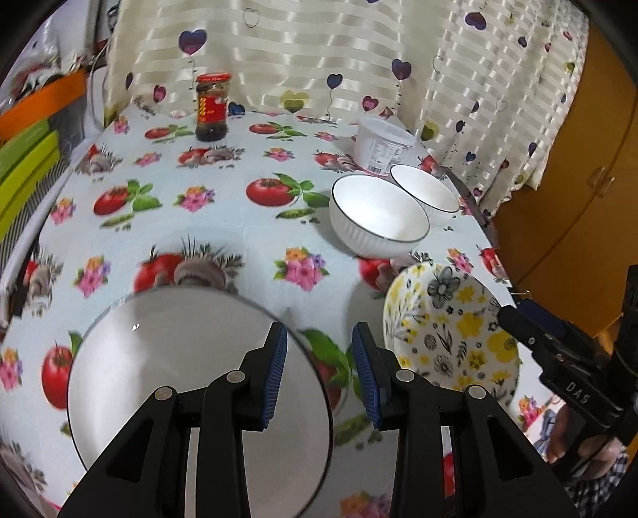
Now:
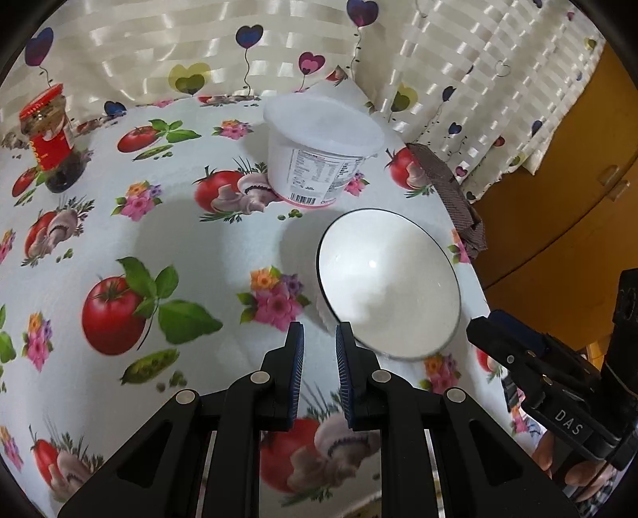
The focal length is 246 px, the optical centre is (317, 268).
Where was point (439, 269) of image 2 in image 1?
[448, 195]
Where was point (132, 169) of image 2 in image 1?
[268, 141]
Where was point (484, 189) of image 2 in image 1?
[497, 205]
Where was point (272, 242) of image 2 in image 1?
hidden
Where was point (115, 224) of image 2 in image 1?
[267, 160]
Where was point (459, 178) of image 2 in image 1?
[476, 198]
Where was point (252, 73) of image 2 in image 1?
[333, 106]
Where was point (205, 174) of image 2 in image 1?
[317, 152]
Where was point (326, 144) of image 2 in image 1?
[389, 136]
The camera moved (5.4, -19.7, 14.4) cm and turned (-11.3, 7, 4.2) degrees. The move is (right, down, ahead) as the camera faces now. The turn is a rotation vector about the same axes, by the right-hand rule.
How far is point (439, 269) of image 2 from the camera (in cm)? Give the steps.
Match in image 1: (448, 195)
Lens distortion: too large to triangulate
Depth ≈ 18.9 cm
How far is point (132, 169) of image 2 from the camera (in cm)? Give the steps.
Match in image 1: (268, 141)
Lens distortion: too large to triangulate
Depth ≈ 21.2 cm
